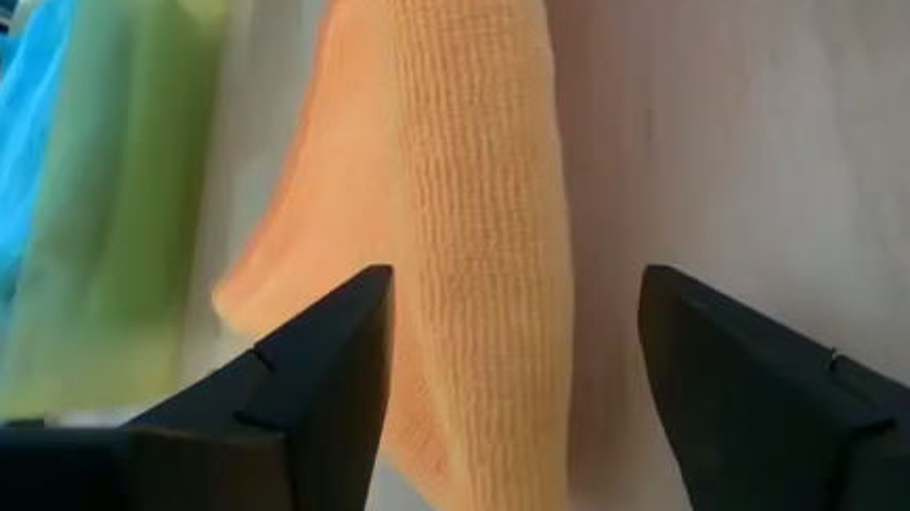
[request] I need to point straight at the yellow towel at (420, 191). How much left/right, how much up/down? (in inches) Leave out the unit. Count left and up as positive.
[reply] (0.6, 0.6)
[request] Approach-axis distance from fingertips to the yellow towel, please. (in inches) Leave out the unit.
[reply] 0.7
